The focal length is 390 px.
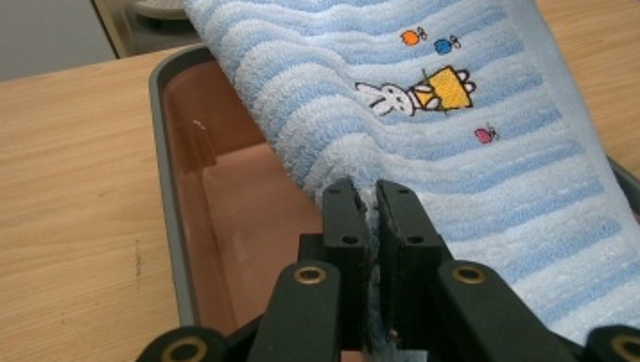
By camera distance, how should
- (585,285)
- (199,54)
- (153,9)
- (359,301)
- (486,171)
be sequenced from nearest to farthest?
1. (359,301)
2. (585,285)
3. (486,171)
4. (199,54)
5. (153,9)

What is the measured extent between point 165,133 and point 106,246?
0.350 feet

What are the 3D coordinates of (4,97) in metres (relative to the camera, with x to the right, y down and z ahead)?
(-0.310, -0.082, 0.386)

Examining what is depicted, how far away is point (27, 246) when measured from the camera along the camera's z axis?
0.857ft

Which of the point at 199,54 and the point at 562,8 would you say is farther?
the point at 562,8

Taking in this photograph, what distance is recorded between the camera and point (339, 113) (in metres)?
0.129

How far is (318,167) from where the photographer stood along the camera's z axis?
0.123 metres

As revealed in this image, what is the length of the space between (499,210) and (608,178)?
0.050 m

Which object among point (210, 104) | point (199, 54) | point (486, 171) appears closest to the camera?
point (486, 171)

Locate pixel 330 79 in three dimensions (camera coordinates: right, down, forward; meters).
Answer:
(0.004, -0.038, 0.147)

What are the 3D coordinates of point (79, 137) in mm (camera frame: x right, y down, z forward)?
(-209, -38, 341)

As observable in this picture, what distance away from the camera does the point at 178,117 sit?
260 millimetres

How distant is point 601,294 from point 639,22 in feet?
1.622

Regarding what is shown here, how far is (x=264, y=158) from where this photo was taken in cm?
31.1

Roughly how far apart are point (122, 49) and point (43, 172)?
3.751ft

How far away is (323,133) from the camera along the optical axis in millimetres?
123

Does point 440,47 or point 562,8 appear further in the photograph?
point 562,8

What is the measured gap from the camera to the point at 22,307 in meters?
0.230

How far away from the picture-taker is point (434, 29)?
0.191 meters

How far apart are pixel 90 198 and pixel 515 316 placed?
30.8 cm

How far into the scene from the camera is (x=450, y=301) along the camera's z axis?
0.063 m

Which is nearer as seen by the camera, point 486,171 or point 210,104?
point 486,171

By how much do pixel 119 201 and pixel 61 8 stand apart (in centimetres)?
116.0
